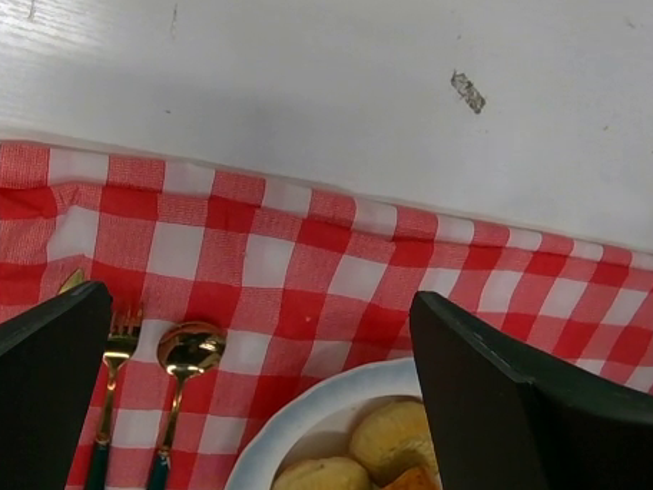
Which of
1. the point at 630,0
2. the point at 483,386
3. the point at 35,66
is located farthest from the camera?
the point at 630,0

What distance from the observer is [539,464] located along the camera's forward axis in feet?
0.28

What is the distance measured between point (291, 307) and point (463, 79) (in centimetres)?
16.9

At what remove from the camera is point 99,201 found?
0.28 m

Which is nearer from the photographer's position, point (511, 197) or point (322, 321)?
point (322, 321)

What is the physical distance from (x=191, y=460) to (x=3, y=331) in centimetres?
30.0

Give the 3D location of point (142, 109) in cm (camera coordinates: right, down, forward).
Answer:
(-9.4, -7.0, 28.1)

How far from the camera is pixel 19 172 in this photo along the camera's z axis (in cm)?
25.7

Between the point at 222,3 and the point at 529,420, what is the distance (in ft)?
0.83

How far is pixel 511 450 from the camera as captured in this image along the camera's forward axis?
9.3 centimetres

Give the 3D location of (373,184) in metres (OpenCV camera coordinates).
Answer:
(0.027, -0.037, 0.341)

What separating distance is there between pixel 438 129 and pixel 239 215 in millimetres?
131

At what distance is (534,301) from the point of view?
1.346 ft

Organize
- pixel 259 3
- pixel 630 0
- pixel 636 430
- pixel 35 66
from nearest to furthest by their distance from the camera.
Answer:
pixel 636 430
pixel 35 66
pixel 259 3
pixel 630 0

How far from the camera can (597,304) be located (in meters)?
0.43

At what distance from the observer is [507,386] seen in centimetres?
9.5

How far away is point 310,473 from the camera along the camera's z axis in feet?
1.17

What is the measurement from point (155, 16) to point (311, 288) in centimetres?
17.4

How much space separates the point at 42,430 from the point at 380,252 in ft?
0.82

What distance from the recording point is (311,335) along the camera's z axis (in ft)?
1.17

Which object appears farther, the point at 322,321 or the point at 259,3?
the point at 322,321

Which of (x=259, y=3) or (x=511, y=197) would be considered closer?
(x=259, y=3)

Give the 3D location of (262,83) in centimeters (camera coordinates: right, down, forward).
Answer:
(-3.4, -8.6, 29.6)
